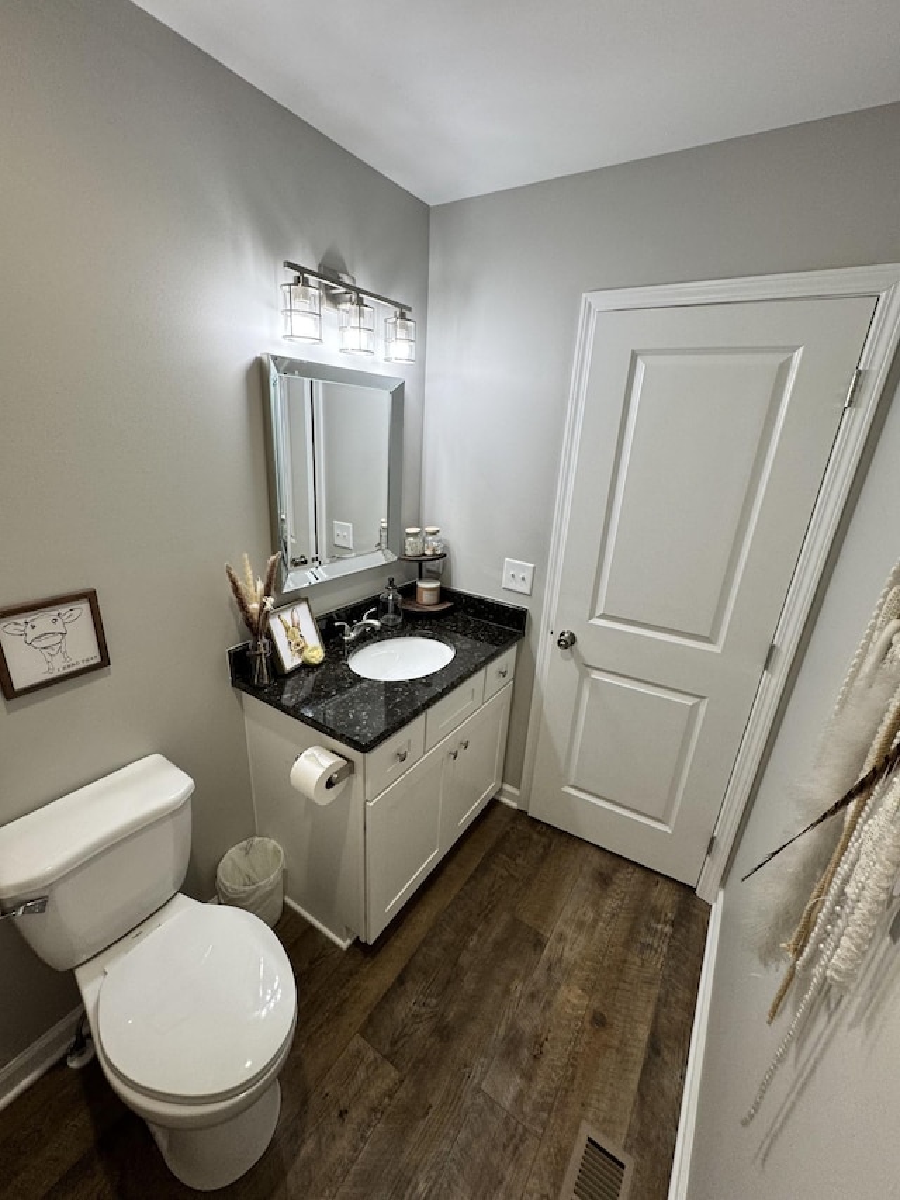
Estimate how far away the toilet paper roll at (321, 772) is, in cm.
127.4
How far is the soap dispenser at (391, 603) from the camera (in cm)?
194.7
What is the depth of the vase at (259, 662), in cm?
148.1
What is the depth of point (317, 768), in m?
1.290
